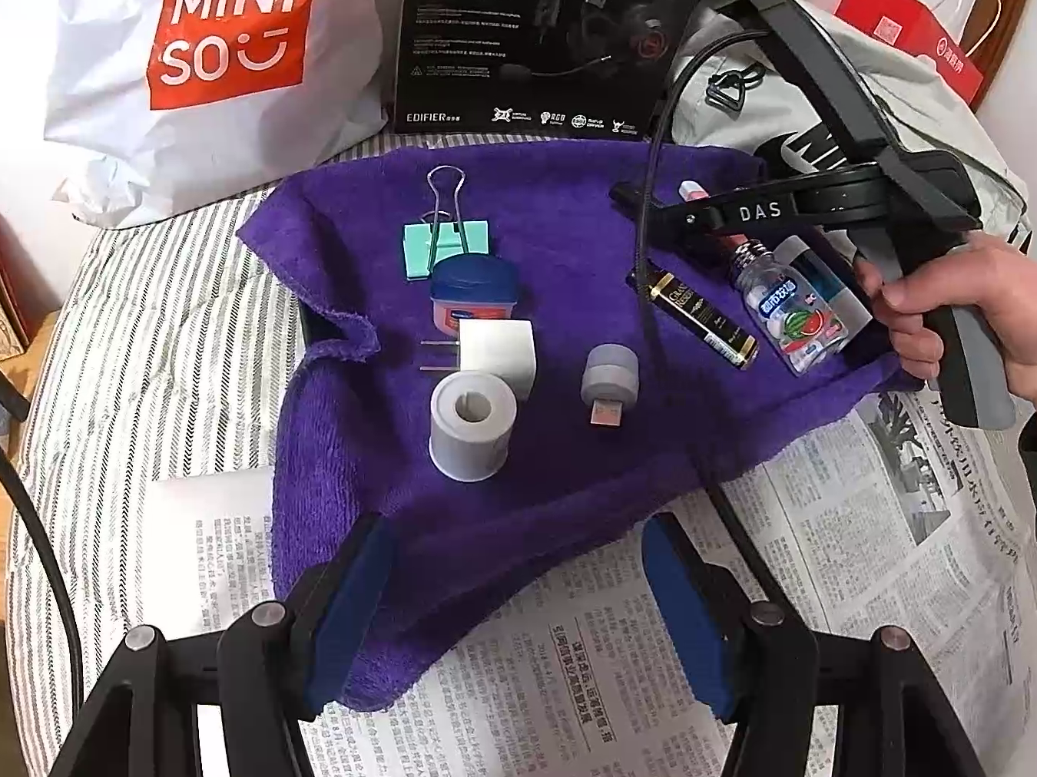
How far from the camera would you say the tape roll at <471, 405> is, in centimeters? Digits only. 16.3
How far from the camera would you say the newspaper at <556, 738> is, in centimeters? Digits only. 13.1
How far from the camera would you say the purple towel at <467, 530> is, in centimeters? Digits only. 13.5
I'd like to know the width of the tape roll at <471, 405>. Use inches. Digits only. 1.0
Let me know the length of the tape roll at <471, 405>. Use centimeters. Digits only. 4.0
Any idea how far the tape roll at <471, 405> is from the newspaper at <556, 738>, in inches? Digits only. 4.8
